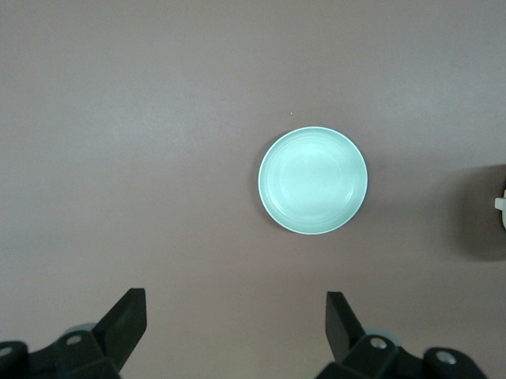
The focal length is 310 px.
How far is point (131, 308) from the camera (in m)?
0.127
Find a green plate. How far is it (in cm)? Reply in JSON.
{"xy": [313, 171], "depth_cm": 53.6}
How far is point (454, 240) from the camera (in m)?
0.542
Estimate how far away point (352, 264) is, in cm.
55.6
